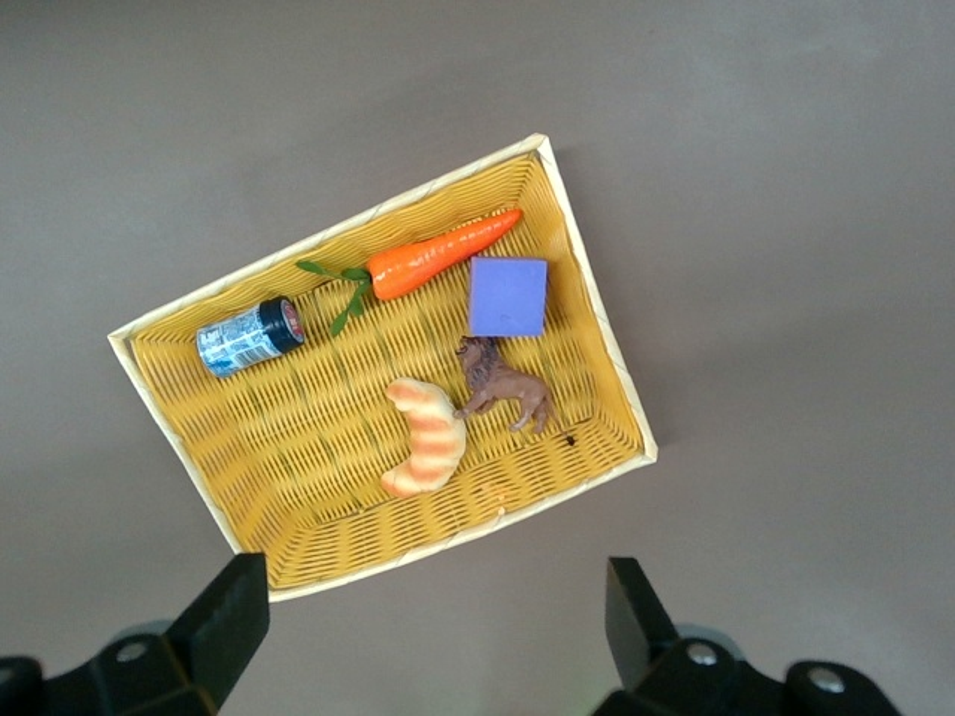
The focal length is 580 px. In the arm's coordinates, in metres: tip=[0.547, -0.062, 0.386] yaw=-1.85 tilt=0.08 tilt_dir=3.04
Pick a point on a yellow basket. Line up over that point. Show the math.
Yellow basket: at (179, 431)
Going straight down, the gripper lands at: (459, 349)
Gap right in the picture ≈ -0.243 m
Gap up in the picture ≈ -0.066 m
Picture right, in the arm's axes = (cos(yaw), sin(yaw)) = (cos(-1.85), sin(-1.85)) = (-0.276, -0.961)
Picture up, in the arm's axes = (-sin(yaw), cos(yaw)) = (0.961, -0.276)
Move = gap right × picture right + gap up × picture up = -0.243 × (-0.276, -0.961) + (-0.066) × (0.961, -0.276) = (0.004, 0.252) m
New position = tip + move = (0.547, -0.062) + (0.004, 0.252) = (0.551, 0.190) m
Distance to move = √(0.004² + 0.252²) = 0.252 m
Lined up before the move (within 0.02 m)? 0.252 ≥ 0.02, so no
